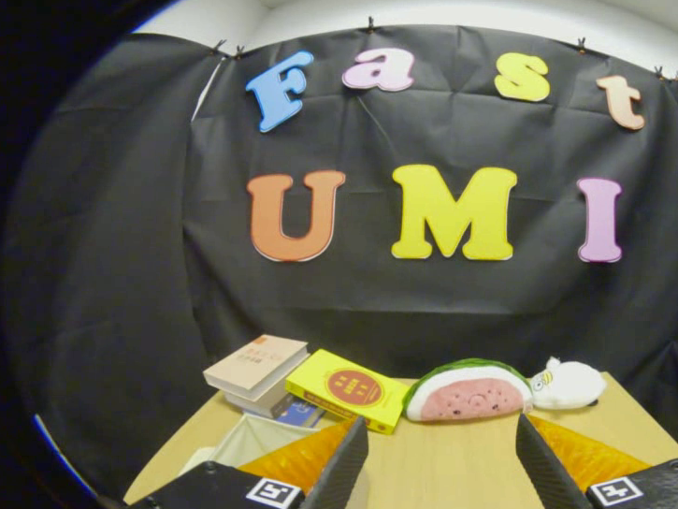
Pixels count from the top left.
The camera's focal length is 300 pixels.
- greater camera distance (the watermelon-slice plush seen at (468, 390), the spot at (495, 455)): The watermelon-slice plush seen at (468, 390)
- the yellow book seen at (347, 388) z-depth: 0.610 meters
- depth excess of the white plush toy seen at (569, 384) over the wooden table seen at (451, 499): 0.155 meters
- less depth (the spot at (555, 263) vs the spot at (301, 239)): The spot at (555, 263)
